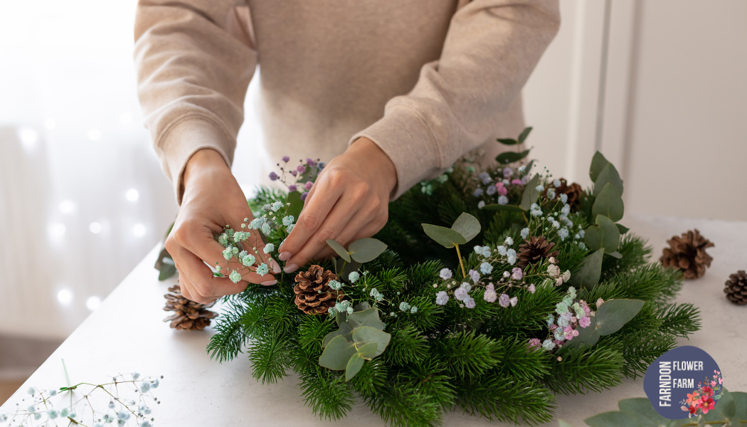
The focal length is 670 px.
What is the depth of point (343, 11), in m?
0.926
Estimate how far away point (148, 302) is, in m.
0.765
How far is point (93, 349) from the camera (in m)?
0.670
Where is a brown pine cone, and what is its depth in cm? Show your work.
Position in the image: (187, 311)
Endpoints: (163, 297), (209, 324)
Size in the image = sqrt((209 - 163)**2 + (324 - 297)**2) = 53 px
True size ~ 5.5 cm
Depth = focal length * true size / size in the image = 670 * 5.5 / 53 = 69.5 cm
